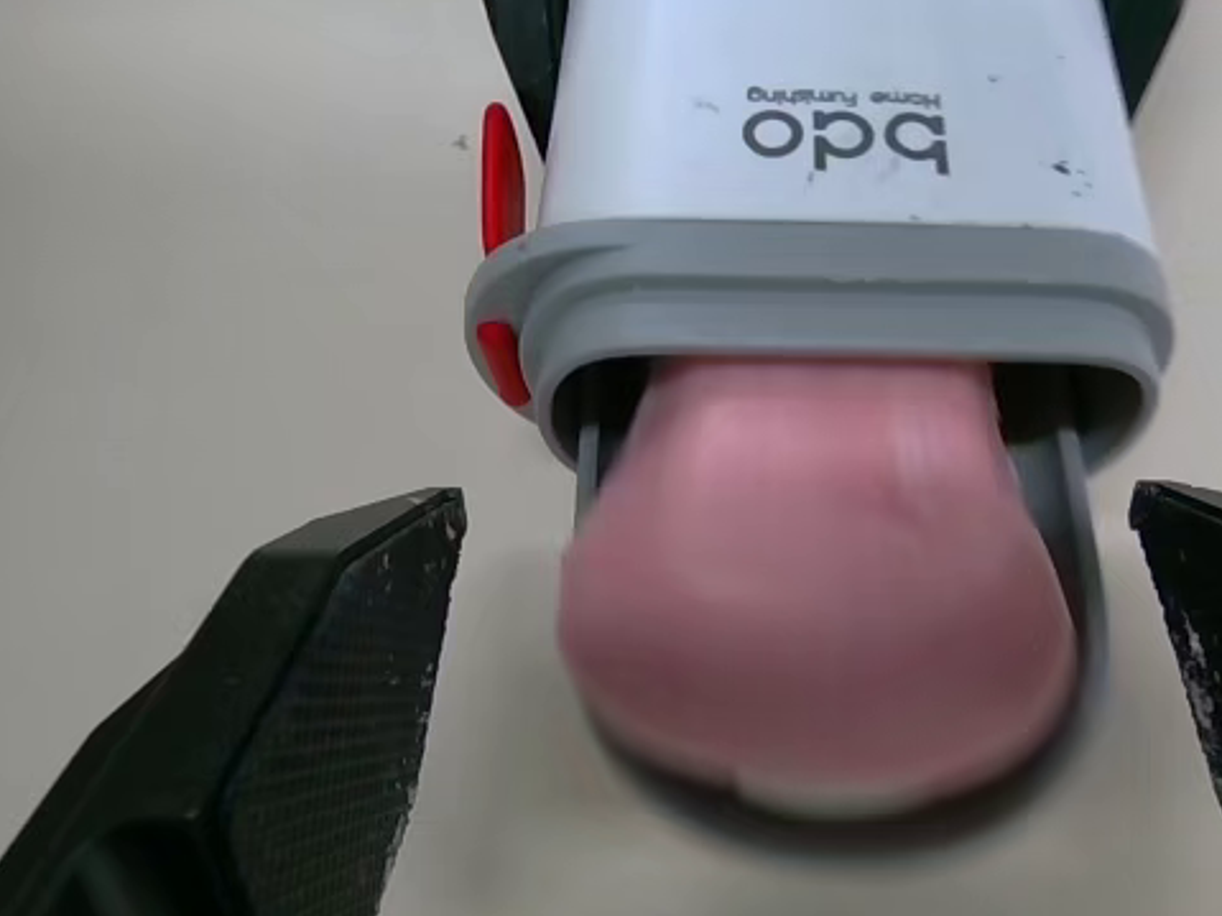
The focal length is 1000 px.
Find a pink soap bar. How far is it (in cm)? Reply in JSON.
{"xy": [820, 603], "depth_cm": 8.1}
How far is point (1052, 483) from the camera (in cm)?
9.8
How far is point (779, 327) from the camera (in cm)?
9.3
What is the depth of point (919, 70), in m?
0.099
